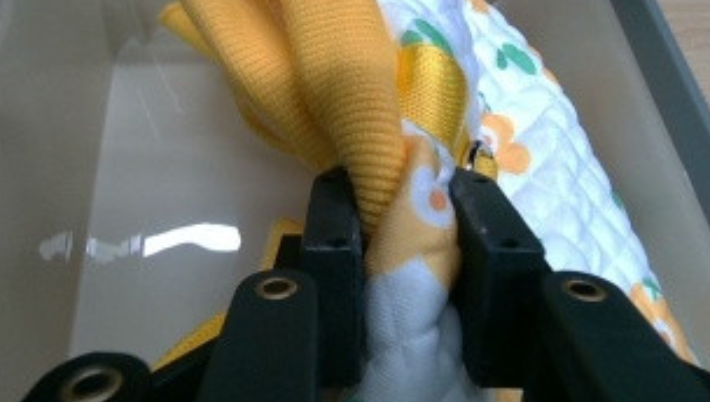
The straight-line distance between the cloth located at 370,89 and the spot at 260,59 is 0.022 m.
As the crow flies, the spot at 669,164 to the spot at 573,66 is 0.059 m.
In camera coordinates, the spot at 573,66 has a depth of 0.190 m.
